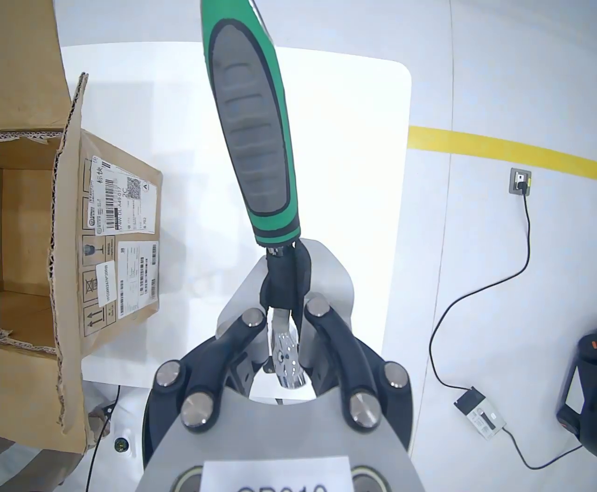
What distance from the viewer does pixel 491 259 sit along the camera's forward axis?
1.00 m

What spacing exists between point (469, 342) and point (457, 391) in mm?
242

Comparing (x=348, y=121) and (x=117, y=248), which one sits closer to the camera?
(x=117, y=248)

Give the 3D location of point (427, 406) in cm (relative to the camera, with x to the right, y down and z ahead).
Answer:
(64.1, 76.5, 100.9)

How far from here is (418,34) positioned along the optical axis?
98.4 cm

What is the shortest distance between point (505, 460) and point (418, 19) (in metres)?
2.36

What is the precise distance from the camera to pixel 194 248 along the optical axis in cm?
37.1

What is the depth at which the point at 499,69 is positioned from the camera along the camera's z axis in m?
1.00

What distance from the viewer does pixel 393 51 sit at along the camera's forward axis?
0.98 m

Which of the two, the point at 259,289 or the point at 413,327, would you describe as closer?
the point at 259,289

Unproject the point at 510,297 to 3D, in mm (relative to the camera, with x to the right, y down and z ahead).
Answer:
(1065, 261, 1018)

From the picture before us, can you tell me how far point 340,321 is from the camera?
80mm

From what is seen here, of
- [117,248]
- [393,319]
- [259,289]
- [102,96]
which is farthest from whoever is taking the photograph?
[393,319]

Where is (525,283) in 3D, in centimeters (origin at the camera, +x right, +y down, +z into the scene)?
(115.8, 19.1, 102.4)

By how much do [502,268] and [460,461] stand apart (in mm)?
1016

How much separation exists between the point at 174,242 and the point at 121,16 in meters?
1.34

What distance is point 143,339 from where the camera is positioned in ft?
1.24

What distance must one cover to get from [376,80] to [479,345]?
1250 millimetres

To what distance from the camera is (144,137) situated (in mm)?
357

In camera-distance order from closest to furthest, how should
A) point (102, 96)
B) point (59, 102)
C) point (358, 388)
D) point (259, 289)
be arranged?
point (358, 388) < point (259, 289) < point (59, 102) < point (102, 96)

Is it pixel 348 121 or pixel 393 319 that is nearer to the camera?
pixel 348 121

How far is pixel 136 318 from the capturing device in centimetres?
31.2

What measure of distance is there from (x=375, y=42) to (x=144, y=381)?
4.848 ft
